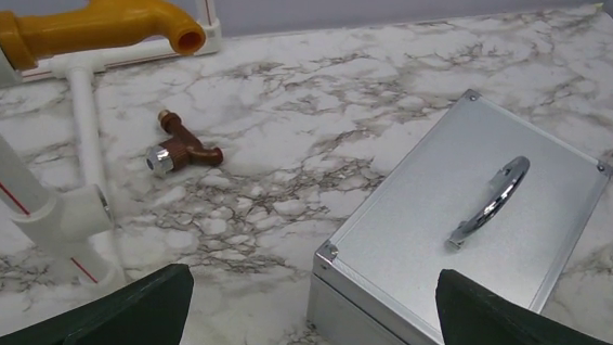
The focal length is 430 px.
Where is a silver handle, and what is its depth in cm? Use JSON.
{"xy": [521, 162], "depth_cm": 33.0}
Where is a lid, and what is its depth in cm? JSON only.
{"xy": [525, 213], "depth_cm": 35.2}
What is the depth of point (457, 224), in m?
0.34
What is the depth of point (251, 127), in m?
0.59
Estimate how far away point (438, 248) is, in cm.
32.7
